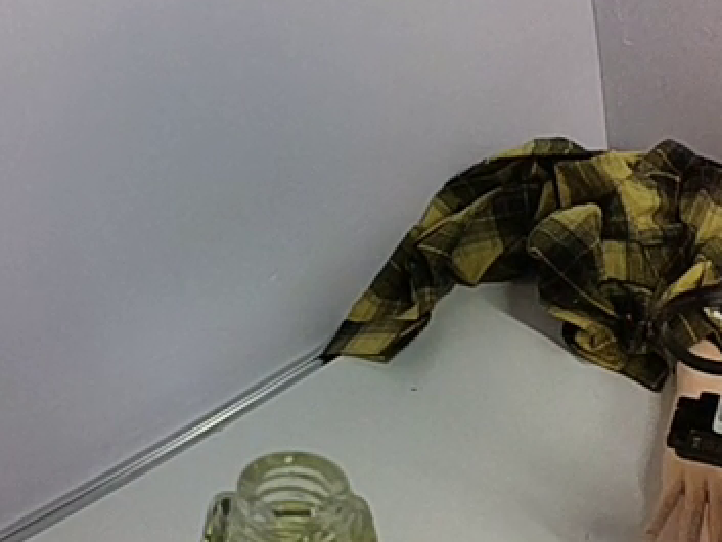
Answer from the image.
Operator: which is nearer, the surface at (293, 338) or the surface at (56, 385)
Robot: The surface at (56, 385)
